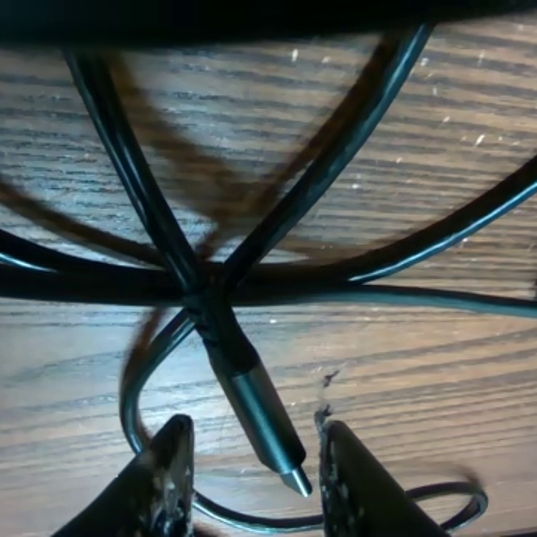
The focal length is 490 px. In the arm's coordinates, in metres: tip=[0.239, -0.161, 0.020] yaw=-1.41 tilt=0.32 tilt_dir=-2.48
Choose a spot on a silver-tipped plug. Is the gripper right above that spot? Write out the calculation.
Silver-tipped plug: at (264, 418)
Where the gripper would land: (249, 387)
Error right in the image ≈ 0.003 m
Error up in the image ≈ -0.007 m
Image right, in the arm's axes = (cos(yaw), sin(yaw)) = (cos(-1.41), sin(-1.41)) = (0.160, -0.987)
Image up, in the arm's axes = (-sin(yaw), cos(yaw)) = (0.987, 0.160)
Move = error right · image right + error up · image up = 0.003 · (0.160, -0.987) + (-0.007) · (0.987, 0.160) = (-0.006, -0.004) m
New position = tip + move = (0.239, -0.161) + (-0.006, -0.004) = (0.233, -0.165) m
Distance to move = √((-0.006)² + (-0.004)²) = 0.007 m
Lined up (within 0.02 m)? 0.007 < 0.02, so yes
